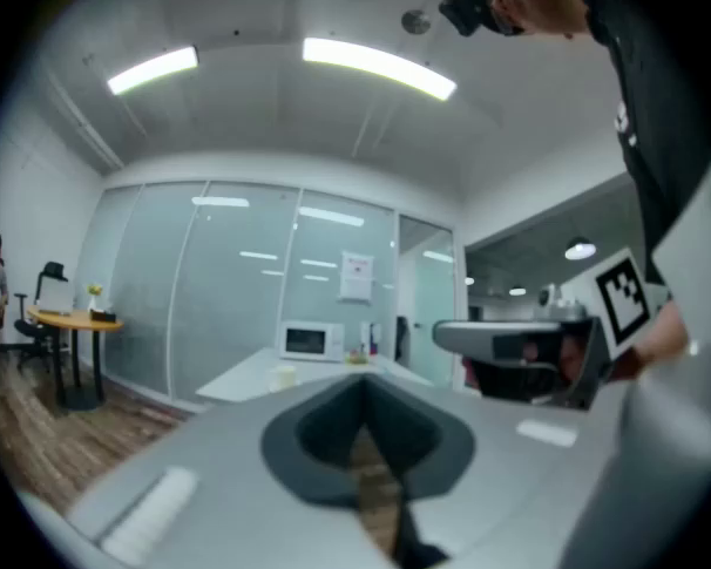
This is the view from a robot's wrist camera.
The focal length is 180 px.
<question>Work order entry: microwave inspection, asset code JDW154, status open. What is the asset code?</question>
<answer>The asset code is JDW154.</answer>
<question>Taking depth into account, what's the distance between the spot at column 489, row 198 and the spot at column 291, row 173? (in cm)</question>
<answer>234cm.</answer>
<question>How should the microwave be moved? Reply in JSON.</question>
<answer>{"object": "microwave", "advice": ["unplug it first if it is plugged in", "support it from below with both hands", "keep it level and the door shut"]}</answer>
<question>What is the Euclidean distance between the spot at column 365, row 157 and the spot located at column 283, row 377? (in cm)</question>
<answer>240cm.</answer>
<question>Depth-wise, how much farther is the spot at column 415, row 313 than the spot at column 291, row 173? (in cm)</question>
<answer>62cm.</answer>
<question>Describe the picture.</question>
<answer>A fisheye view of an office space with frosted glass partitions, a microwave on a white table, a small round-edged wooden table with a chair on the left, and a person in dark clothing holding a device with a black-and-white marker on the right.</answer>
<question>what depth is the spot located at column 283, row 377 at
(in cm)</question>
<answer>61cm.</answer>
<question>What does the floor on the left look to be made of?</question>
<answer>Wood or wood-look planks</answer>
